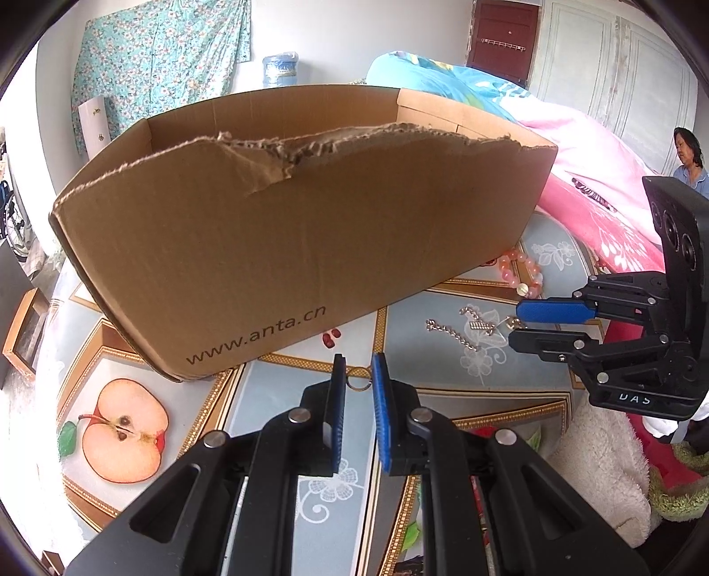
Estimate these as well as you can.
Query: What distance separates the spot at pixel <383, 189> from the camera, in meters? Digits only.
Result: 0.102
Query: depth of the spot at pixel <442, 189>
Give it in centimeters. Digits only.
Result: 11.9
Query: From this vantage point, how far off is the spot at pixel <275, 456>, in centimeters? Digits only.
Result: 6.1
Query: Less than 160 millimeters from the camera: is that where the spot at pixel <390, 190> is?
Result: yep
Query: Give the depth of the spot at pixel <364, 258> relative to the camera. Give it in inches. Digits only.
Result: 5.1
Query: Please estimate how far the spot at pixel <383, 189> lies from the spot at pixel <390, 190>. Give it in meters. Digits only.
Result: 0.004
